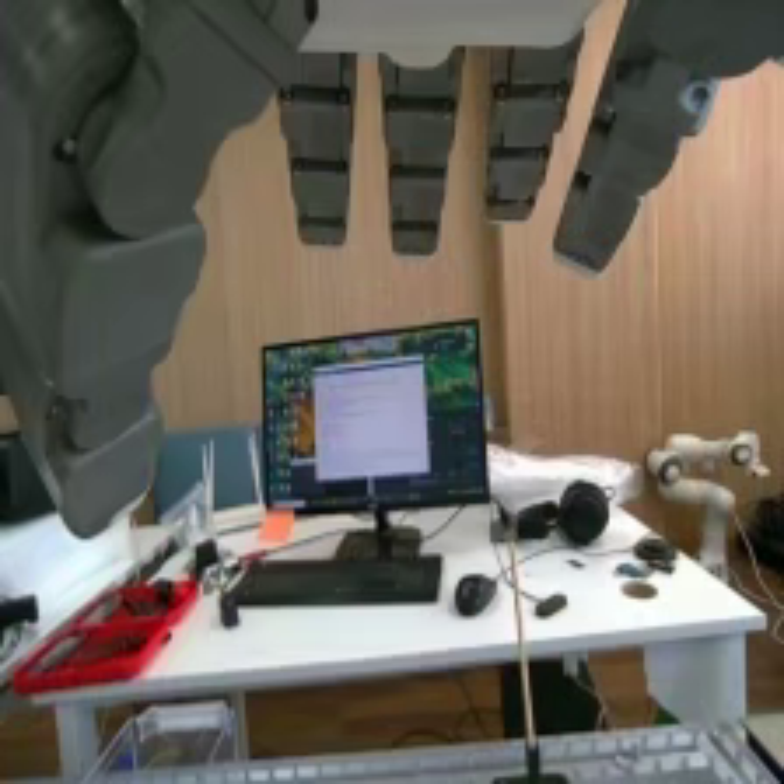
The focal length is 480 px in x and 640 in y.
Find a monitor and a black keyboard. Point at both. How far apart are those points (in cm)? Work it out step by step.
Monitor: at (379, 421), depth ≈ 112.1 cm
Black keyboard: at (267, 582), depth ≈ 99.5 cm
Difference in the image plane ≈ 33.6 cm
Depth difference = 112.1 - 99.5 = 12.6 cm
Straight-line distance = √(difference in the image plane² + depth difference²) = √(33.6² + 12.6²) = 35.9 cm
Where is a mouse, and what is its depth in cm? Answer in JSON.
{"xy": [474, 593], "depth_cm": 84.3}
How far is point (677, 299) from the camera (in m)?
2.57
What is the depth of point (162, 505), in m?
2.46
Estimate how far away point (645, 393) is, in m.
2.52
